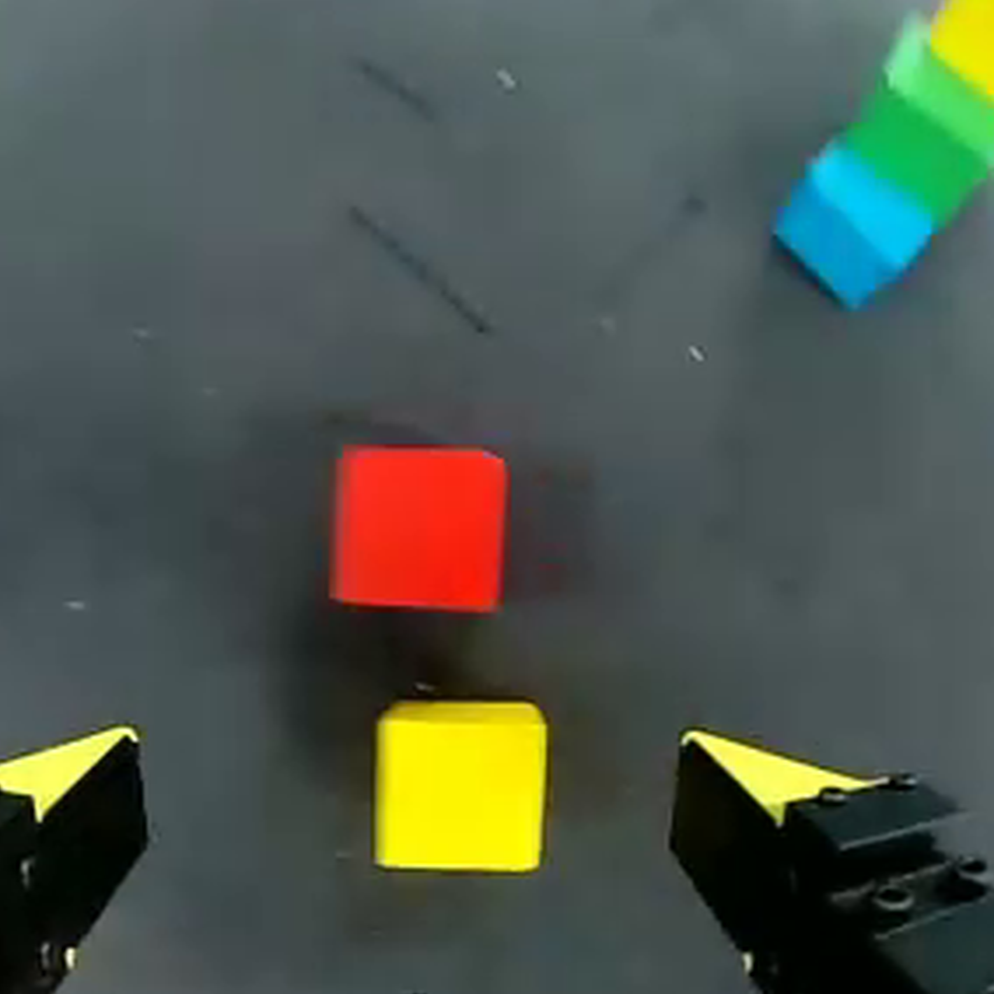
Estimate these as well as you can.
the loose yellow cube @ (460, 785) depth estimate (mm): 130
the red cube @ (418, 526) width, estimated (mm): 32
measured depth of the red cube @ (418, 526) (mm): 139
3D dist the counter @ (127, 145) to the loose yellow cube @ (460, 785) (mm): 198
